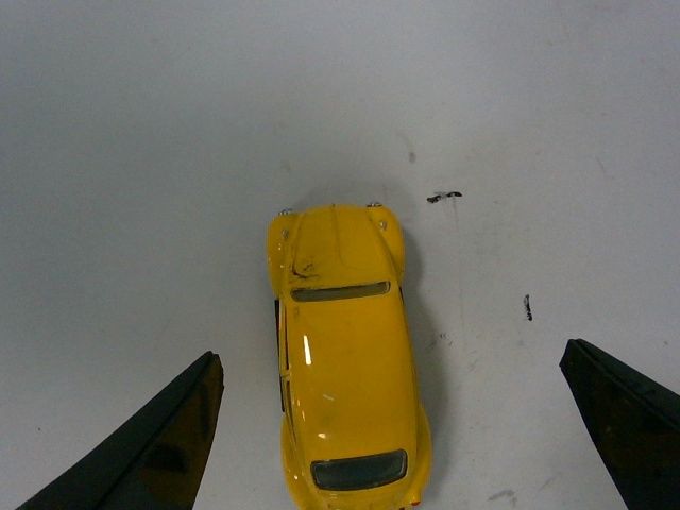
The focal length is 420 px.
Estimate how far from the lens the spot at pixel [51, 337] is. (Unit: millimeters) approx. 150mm
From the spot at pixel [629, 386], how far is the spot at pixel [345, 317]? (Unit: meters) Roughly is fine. approx. 0.07m
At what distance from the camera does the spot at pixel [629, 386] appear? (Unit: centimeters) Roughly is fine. approx. 8cm
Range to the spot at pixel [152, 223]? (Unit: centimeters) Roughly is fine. approx. 16cm
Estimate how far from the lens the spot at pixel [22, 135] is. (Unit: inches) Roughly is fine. approx. 7in
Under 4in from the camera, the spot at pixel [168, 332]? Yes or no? no
